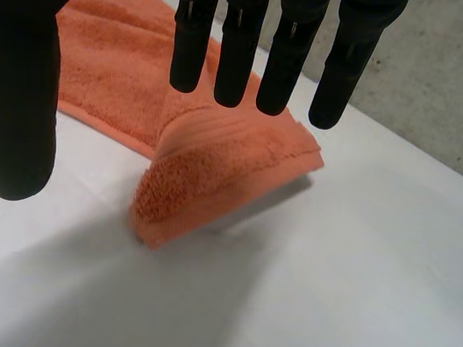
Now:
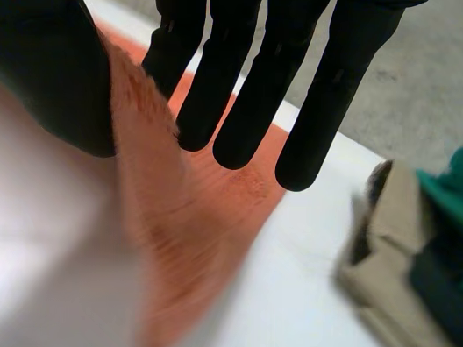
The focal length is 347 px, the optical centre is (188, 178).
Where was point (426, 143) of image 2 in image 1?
out of view
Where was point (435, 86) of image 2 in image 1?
out of view
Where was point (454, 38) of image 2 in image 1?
out of view
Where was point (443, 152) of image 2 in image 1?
out of view
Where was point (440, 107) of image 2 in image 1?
out of view
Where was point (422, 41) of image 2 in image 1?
out of view
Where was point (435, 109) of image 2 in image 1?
out of view
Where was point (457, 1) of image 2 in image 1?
out of view
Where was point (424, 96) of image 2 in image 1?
out of view
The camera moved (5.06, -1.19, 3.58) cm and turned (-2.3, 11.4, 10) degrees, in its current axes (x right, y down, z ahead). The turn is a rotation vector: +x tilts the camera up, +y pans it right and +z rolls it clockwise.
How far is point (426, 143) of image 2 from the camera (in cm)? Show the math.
Match in image 1: out of view, so can't triangulate
Depth by eye ≈ 54.2 cm
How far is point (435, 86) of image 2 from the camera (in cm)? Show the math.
Match in image 1: out of view, so can't triangulate
Depth by eye ≈ 50.5 cm
